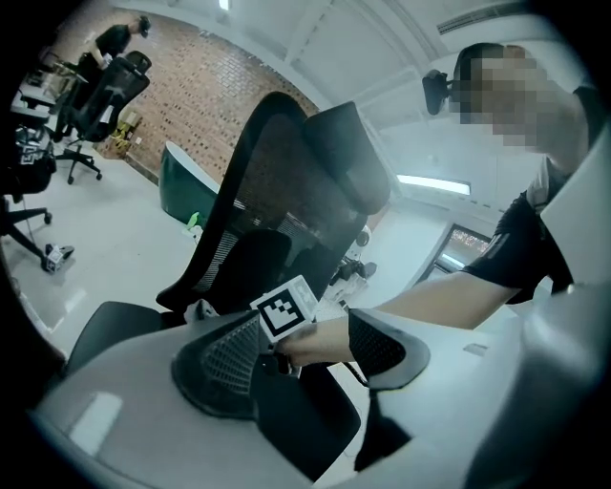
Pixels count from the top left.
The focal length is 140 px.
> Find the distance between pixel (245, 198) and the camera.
Estimated at 0.27 metres.
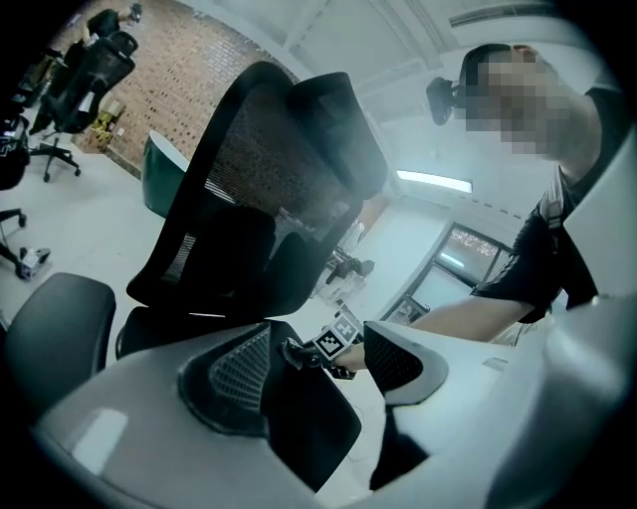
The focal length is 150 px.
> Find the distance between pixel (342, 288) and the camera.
Estimated at 2.58 metres.
